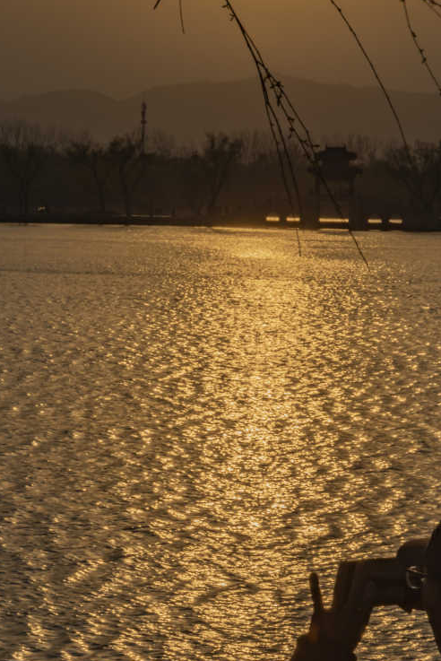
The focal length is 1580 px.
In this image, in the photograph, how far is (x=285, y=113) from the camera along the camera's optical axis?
3402 mm

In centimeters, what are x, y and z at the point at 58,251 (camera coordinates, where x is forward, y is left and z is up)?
(5043, 513, 250)

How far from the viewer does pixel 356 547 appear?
818 cm

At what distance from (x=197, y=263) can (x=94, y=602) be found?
37.0m

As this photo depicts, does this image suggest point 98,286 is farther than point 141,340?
Yes

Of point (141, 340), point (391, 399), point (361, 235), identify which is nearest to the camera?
point (391, 399)

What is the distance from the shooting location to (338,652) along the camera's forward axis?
226 cm

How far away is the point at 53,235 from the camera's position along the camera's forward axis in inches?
2769

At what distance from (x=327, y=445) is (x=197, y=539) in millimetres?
3492

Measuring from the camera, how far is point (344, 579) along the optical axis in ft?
7.54

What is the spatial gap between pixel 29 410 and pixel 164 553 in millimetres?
5414

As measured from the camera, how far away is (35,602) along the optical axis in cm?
701

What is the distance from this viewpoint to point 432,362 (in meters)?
17.5

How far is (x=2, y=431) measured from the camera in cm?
1195

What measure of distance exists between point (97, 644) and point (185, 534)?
87.3 inches

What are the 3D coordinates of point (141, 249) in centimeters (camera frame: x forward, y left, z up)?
(5448, 272, 277)

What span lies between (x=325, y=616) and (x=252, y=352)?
16.8m

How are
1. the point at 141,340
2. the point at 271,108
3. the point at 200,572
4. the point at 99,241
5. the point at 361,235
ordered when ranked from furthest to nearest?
the point at 361,235, the point at 99,241, the point at 141,340, the point at 200,572, the point at 271,108

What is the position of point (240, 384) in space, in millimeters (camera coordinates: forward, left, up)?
(15894, -203, -541)

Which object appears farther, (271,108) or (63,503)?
(63,503)

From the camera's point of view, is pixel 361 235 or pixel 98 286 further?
pixel 361 235

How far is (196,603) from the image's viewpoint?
23.2ft

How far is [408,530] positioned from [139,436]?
12.7 ft
